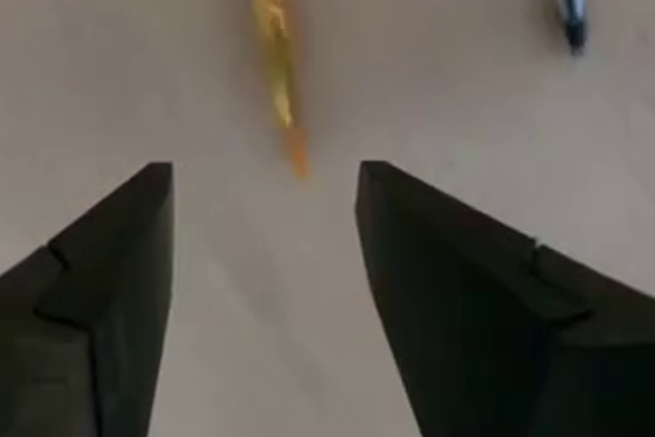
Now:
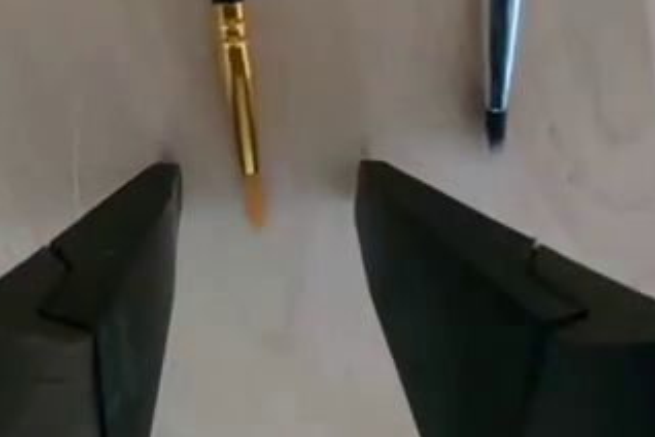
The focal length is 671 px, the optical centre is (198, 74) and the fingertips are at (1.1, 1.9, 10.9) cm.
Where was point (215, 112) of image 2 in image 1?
[260, 70]
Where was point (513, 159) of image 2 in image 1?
[599, 64]
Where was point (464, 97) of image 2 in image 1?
[538, 12]
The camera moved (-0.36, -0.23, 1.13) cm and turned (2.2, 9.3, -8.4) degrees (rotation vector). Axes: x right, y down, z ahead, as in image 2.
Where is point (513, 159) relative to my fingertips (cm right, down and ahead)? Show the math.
Match in image 1: (599, 64)
Lens distortion: small
Corrected for the turn = (599, 64) rotated by (-2.2, -9.3, 8.4) degrees = (460, 136)
Shift in x = 460 - 513 = -53 px
Pixels from centre = 460 - 198 = 262 px
Depth = (focal length * move right - pixels from centre * move ahead) / shift = (671 * (-0.36) - 262 * 1.13) / (-53) = (-241.56 - 296.06) / (-53) = -537.62 / (-53) = 10.1 cm
Right of the camera = (x - centre x) * depth / focal length = (513 - 198) * 10.1 / 671 = 4.7 cm
Down from the camera = (y - centre y) * depth / focal length = (159 - 74) * 10.1 / 671 = 1.3 cm
From the fingertips = (right, down, depth) - fingertips = (4.7, 1.3, 10.1) - (1.1, 1.9, 10.9) = (3.6, -0.6, -0.8) cm
Between the fingers? maybe
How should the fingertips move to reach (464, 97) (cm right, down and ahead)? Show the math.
Match in image 1: (538, 12)
Lens distortion: small
Corrected for the turn = (538, 12) rotated by (-2.2, -9.3, 8.4) degrees = (414, 80)
Shift in x = 414 - 464 = -50 px
Pixels from centre = 414 - 198 = 216 px
Depth = (focal length * move right - pixels from centre * move ahead) / shift = (671 * (-0.36) - 216 * 1.13) / (-50) = (-241.56 - 244.08) / (-50) = -485.64 / (-50) = 9.7 cm
Right of the camera = (x - centre x) * depth / focal length = (464 - 198) * 9.7 / 671 = 3.8 cm
Down from the camera = (y - centre y) * depth / focal length = (97 - 74) * 9.7 / 671 = 0.3 cm
From the fingertips = (right, down, depth) - fingertips = (3.8, 0.3, 9.7) - (1.1, 1.9, 10.9) = (2.7, -1.6, -1.2) cm
Between the fingers? no
